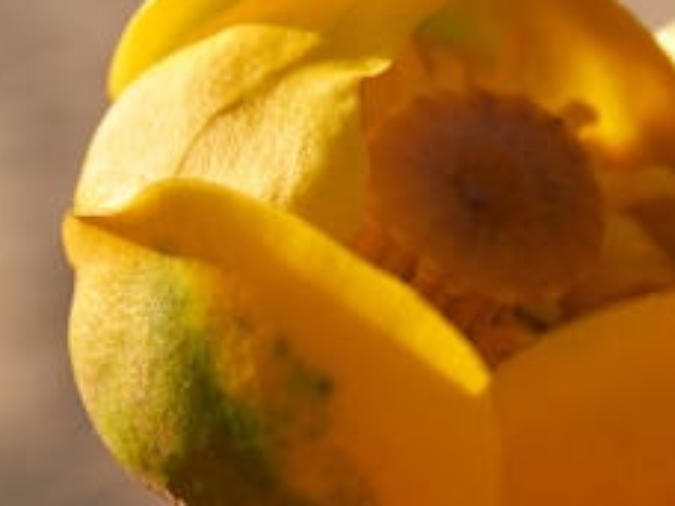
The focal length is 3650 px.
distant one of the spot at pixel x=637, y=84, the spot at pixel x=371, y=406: spot at pixel x=637, y=84
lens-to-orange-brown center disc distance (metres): 0.177
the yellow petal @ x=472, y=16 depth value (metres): 0.192
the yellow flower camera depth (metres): 0.179
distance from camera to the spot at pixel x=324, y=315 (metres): 0.165
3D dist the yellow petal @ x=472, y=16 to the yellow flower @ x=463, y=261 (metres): 0.018
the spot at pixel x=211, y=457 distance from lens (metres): 0.168
